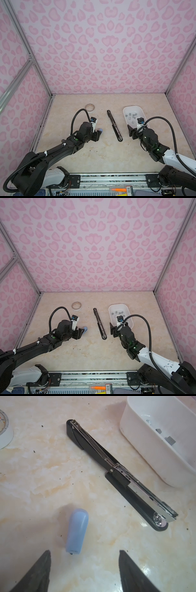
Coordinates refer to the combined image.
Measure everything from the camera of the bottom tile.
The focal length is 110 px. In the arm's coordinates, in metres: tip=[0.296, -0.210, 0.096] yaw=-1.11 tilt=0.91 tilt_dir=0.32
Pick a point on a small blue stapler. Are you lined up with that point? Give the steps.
Small blue stapler: at (77, 531)
Spot straight below the gripper: (74, 553)
Offset right in the picture: about 0.001 m
Offset up in the picture: about 0.026 m
Picture right, in the arm's axes = (cos(yaw), sin(yaw)) = (cos(-1.11), sin(-1.11)) = (0.445, -0.896)
Picture up, in the arm's axes = (-sin(yaw), cos(yaw)) = (0.896, 0.445)
Move = offset right * picture right + offset up * picture up = 0.001 * (0.445, -0.896) + 0.026 * (0.896, 0.445) = (0.024, 0.011) m
New position = tip + move = (0.296, -0.210) + (0.024, 0.011) = (0.320, -0.199) m
Length of the move = sqrt(0.024^2 + 0.011^2) = 0.026 m
Lined up (within 0.02 m)? 0.026 >= 0.02, so no
